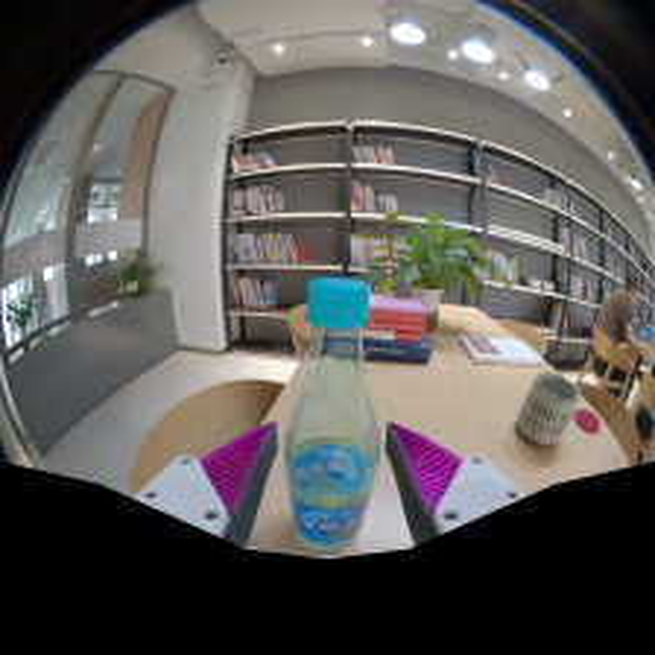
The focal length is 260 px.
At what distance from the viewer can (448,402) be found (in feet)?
1.31

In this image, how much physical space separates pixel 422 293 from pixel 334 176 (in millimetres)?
1709

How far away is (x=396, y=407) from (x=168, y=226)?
252.4 cm

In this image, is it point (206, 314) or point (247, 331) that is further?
point (247, 331)

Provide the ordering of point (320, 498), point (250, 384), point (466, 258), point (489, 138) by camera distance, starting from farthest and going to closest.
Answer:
point (489, 138) → point (466, 258) → point (250, 384) → point (320, 498)

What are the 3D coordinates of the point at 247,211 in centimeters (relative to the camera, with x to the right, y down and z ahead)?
(-71.2, -100.0, 199.1)

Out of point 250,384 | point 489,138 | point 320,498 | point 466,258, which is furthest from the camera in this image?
point 489,138

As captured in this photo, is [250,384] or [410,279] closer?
[250,384]

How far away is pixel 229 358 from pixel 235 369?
251 mm

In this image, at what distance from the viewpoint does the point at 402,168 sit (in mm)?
1585

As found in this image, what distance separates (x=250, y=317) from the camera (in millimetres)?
2552

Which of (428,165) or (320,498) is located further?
(428,165)

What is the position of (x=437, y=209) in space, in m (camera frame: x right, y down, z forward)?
(0.933, -1.013, 1.892)

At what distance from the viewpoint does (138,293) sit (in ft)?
6.04

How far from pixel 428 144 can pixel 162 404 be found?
2.99 metres

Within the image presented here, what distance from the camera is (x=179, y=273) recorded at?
2.08 meters

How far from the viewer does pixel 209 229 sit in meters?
1.90

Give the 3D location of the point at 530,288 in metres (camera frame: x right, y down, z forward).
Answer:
(1.751, -0.335, 1.669)

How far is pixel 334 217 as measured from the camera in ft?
6.66

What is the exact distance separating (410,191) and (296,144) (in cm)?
111.5

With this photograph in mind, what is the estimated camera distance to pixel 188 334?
228.2 centimetres

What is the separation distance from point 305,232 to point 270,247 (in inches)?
13.36

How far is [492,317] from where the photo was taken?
2.06m
